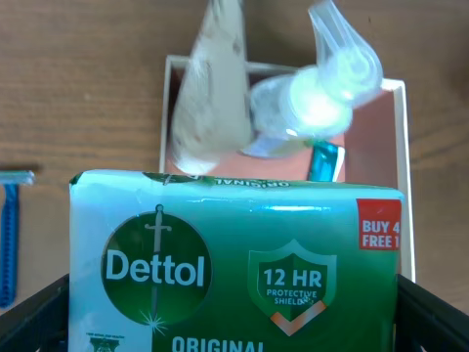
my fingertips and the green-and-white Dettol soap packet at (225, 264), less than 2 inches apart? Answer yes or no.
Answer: Yes.
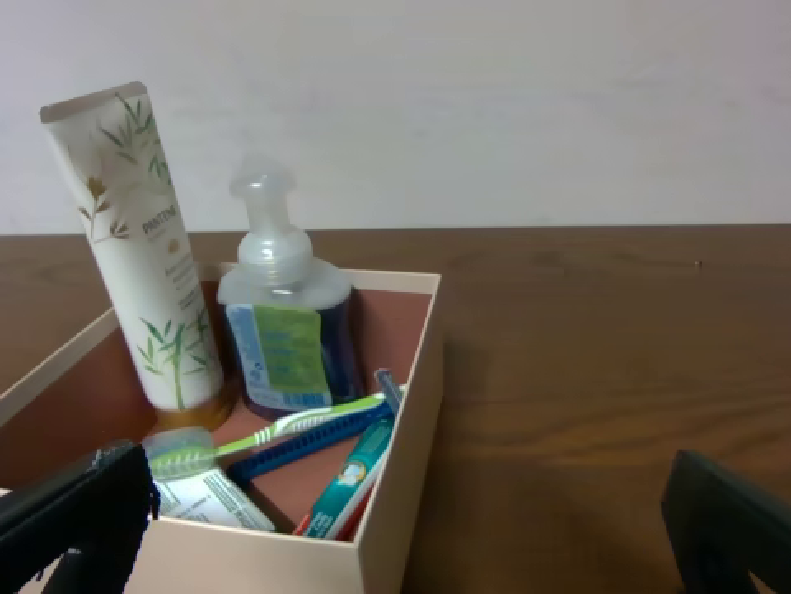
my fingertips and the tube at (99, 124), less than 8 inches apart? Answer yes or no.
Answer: No.
